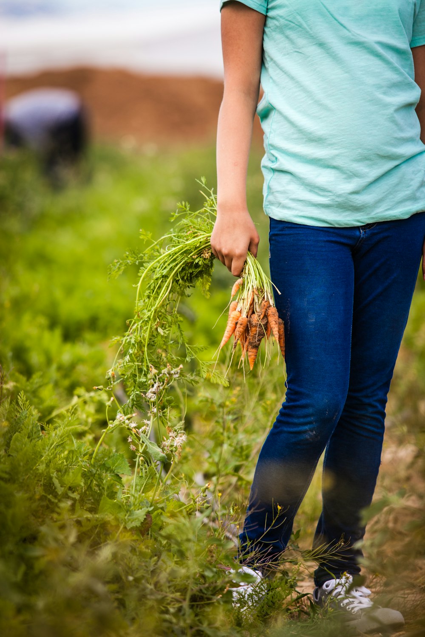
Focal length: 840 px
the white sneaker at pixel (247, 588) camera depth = 179 centimeters.
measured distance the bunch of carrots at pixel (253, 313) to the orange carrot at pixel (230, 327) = 6 centimeters.
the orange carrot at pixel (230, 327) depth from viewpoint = 182 centimeters.
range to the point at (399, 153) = 180 centimeters.
